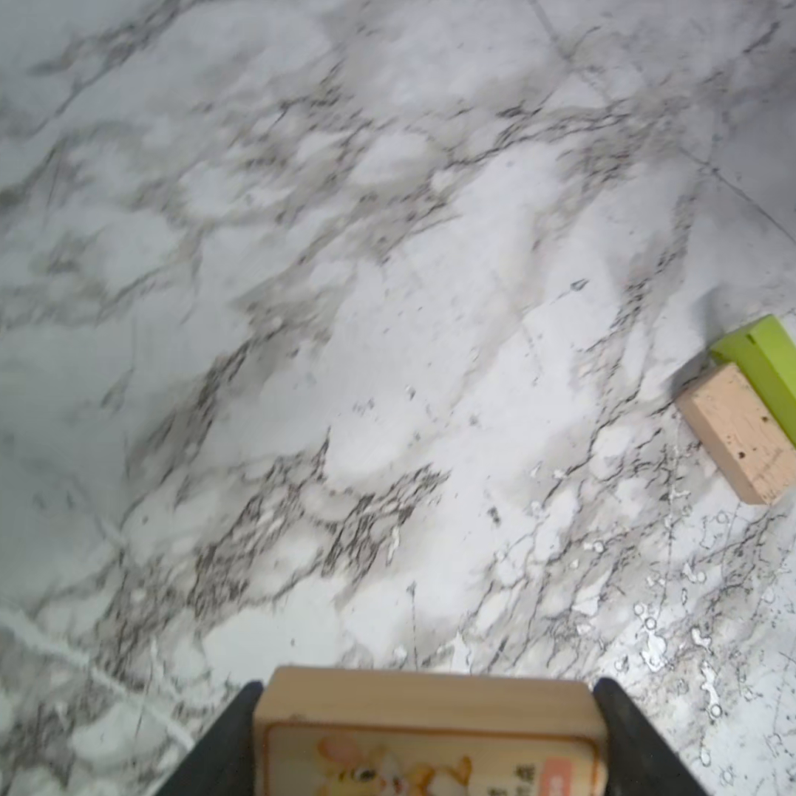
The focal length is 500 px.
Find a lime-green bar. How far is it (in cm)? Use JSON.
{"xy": [786, 383], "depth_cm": 22.3}
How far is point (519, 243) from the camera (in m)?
0.248
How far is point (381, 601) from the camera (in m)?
0.219
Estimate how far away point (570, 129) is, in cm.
26.0
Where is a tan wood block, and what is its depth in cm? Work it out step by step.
Location: (746, 442)
Edge pixels: (712, 457), (772, 416)
Size in pixels = √((772 - 712)² + (457 - 416)²) = 73 px
Real size ≈ 3.3 cm
Distance = focal length × real size / size in pixels = 500 × 3.3 / 73 = 22.6 cm
